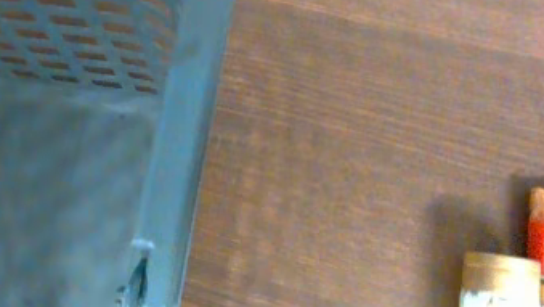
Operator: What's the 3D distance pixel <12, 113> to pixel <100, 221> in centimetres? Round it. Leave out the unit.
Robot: 12
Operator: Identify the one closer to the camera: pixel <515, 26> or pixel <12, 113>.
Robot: pixel <12, 113>
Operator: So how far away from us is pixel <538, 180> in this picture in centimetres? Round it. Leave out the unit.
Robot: 44
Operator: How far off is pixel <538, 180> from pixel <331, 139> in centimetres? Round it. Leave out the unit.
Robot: 16
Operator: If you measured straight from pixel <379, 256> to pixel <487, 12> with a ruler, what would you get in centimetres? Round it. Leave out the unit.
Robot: 23
